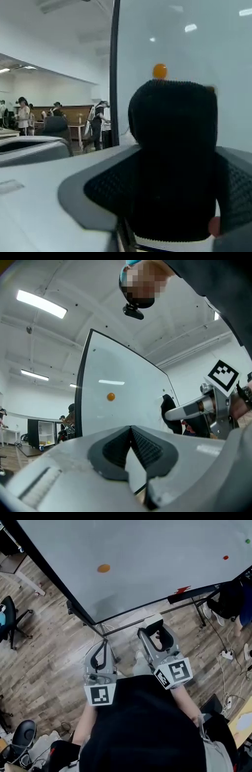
[request] what depth is the eraser near column 172, row 139 at
[reply] 9.2 centimetres from the camera.
[request] I'm trying to tell which is farther from the camera, point column 137, row 60 or point column 201, row 142.
[reply] Point column 137, row 60 is the farther one.
[request] how far away is point column 203, row 63 from the camera in this shot
[reply] About 22.3 centimetres.
